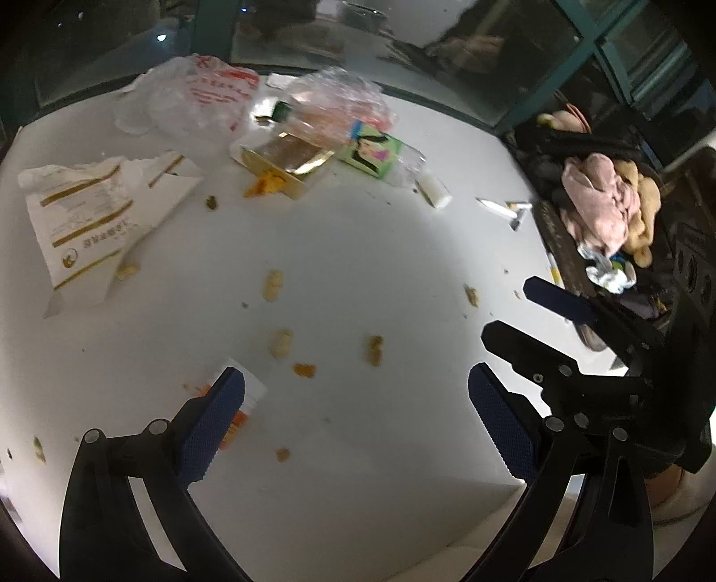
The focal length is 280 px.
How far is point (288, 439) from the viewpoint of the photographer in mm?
209

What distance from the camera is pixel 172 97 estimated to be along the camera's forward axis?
22.0cm

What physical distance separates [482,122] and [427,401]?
0.806 m

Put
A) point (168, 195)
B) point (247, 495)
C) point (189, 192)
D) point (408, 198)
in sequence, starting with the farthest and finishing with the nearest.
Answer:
point (408, 198), point (189, 192), point (168, 195), point (247, 495)

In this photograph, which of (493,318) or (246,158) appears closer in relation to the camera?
(246,158)

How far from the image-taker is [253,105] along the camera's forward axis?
13.86 inches

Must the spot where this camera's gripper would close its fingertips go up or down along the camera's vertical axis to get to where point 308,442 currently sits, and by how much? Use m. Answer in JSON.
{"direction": "down", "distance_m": 0.099}

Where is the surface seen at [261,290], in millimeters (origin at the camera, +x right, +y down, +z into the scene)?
(-90, 0, 252)

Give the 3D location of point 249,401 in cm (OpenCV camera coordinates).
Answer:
(-9.1, 9.4, 21.0)

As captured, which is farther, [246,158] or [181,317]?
[246,158]

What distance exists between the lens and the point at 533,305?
41.2 cm

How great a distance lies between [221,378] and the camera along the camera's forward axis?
9.4cm

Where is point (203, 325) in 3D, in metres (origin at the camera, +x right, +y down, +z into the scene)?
(-0.136, 0.031, 0.219)

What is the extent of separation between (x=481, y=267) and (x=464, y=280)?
52mm

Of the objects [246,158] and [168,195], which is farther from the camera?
[246,158]

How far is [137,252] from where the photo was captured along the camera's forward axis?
0.213m

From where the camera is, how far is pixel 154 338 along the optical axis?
19.5 centimetres

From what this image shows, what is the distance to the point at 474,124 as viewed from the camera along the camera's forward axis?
648mm

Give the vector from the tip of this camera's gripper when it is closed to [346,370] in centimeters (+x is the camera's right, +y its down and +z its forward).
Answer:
(-0.8, 4.0, 12.3)

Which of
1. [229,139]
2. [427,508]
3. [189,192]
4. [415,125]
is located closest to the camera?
[427,508]

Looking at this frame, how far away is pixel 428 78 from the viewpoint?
1.648 ft

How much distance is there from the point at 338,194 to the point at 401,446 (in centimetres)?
30.0

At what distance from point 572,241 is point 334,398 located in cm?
67.6

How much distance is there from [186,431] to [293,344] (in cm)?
18.3

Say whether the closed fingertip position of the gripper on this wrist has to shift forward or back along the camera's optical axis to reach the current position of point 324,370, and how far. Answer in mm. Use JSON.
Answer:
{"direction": "forward", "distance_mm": 115}

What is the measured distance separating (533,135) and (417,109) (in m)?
0.390

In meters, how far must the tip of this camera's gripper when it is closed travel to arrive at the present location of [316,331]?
0.133
